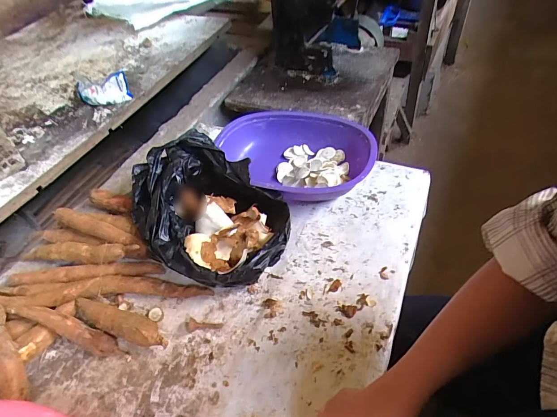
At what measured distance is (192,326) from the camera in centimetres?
50.9

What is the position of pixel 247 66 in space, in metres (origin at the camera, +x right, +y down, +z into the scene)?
(-0.087, -0.398, 0.980)

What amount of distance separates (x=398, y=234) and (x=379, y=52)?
59.7 cm

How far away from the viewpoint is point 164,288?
54.5 centimetres

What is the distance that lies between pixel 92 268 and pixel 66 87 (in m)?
0.652

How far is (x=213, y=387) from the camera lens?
45.9 cm

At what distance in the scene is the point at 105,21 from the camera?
122.7cm

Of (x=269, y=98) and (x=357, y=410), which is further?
(x=269, y=98)

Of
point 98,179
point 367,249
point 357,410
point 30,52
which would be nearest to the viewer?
point 357,410

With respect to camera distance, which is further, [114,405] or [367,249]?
[367,249]

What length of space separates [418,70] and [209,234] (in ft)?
3.621

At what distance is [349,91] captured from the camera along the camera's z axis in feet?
2.739

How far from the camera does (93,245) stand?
1.978 ft

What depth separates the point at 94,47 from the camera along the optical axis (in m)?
1.129

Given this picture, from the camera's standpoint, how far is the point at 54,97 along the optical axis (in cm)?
94.6

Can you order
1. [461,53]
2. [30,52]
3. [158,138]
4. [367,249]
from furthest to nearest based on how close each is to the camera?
[461,53], [30,52], [158,138], [367,249]

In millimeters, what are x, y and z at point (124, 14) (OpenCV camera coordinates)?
(-508, -639, 1152)

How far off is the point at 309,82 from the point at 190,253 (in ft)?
1.823

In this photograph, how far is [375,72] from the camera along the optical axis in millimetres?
879

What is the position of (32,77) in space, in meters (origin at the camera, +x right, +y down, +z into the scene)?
(-0.726, -0.386, 1.029)

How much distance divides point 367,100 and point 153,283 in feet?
1.978

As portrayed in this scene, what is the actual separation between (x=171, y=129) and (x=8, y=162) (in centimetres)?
33.5

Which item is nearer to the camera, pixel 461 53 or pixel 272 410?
pixel 272 410
